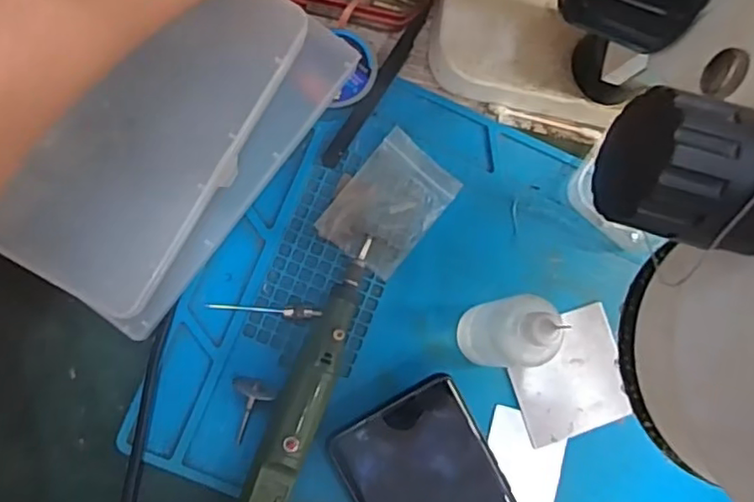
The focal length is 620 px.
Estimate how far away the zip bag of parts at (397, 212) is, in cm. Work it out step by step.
Opposite edges: (428, 155), (346, 255)
Real size ≈ 7.2 cm
Size in the image = √((428 - 346)² + (255 - 155)²) = 129 px
Depth = focal length × real size / size in the image = 620 × 7.2 / 129 = 34.6 cm
